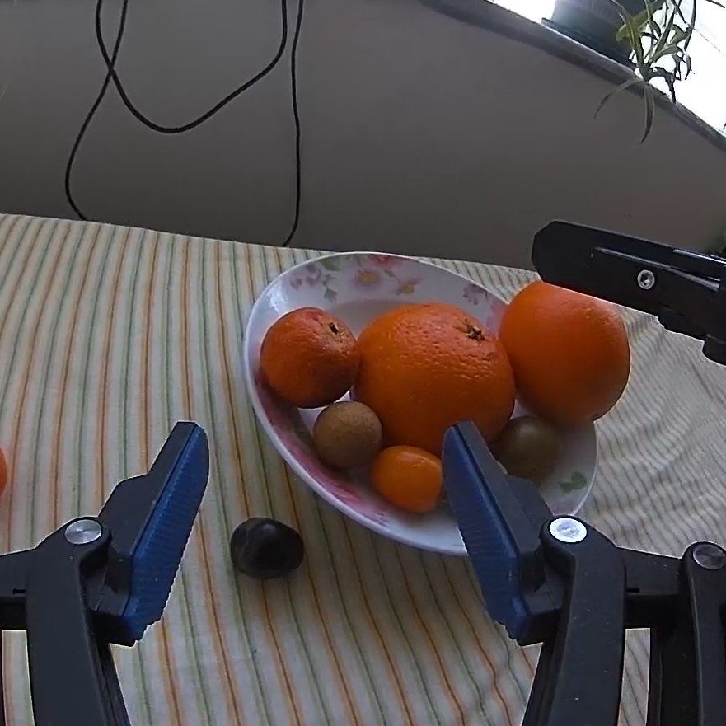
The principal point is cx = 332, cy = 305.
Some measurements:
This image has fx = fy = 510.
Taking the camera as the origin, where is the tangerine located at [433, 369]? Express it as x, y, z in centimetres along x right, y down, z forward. (3.9, 2.5, 18.2)
